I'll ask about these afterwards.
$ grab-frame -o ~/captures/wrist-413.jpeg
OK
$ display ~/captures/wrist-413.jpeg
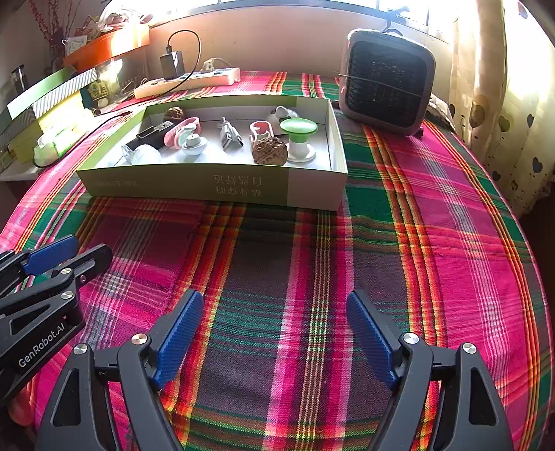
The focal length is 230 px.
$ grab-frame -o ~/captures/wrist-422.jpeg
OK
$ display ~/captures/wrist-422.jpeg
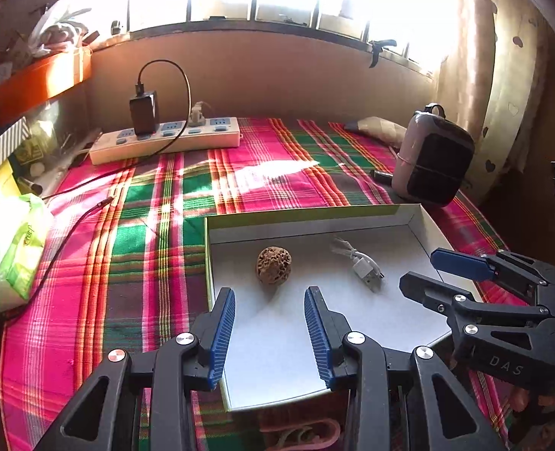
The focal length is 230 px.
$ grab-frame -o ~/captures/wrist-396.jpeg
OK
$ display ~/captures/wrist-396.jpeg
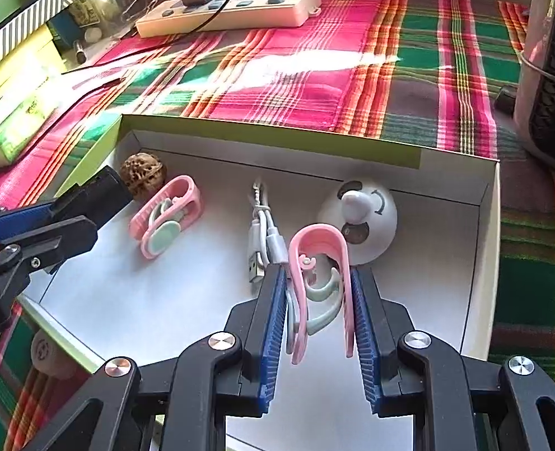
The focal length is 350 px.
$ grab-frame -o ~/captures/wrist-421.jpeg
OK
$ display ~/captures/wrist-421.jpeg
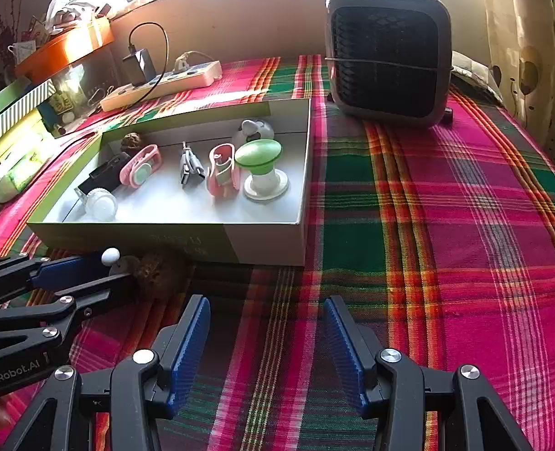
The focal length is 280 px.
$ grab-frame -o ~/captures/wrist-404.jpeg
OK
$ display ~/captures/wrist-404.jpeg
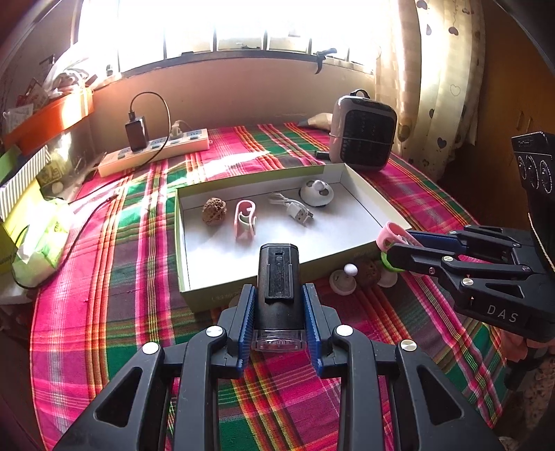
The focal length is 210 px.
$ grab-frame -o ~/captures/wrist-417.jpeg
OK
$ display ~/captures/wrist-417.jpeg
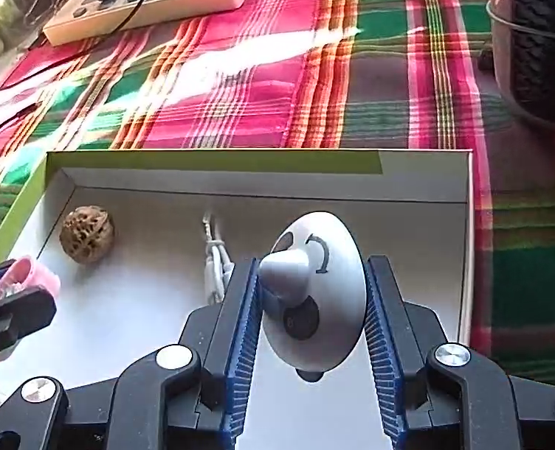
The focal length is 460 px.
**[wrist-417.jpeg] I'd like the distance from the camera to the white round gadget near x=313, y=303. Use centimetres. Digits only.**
11.0

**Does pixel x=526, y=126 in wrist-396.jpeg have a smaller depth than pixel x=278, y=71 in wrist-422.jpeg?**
yes

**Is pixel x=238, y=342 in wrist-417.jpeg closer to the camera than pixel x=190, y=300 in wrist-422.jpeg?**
yes

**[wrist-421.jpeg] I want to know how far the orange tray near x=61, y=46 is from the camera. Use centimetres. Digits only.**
36.9

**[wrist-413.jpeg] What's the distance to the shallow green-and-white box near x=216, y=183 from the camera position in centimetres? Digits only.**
15.1

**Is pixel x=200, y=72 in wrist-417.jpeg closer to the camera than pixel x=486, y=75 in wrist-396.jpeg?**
no

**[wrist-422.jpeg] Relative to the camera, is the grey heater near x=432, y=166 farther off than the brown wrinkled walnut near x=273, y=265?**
yes

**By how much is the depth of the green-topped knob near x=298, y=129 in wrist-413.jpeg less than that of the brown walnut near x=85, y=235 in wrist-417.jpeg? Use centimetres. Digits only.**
4.1

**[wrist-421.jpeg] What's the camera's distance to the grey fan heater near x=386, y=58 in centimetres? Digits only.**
19.5

